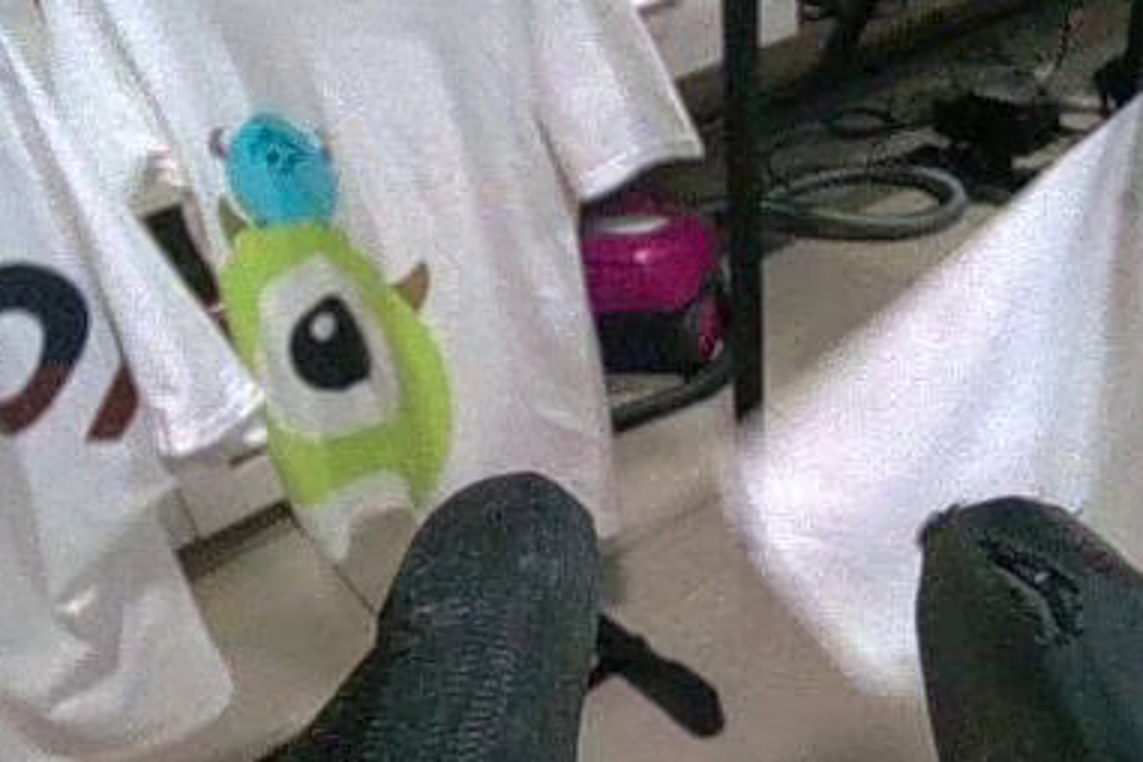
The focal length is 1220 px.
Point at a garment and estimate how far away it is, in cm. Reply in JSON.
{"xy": [388, 88], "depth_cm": 75.5}
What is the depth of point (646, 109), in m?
0.767
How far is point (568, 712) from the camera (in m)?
0.076
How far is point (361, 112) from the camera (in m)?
0.762
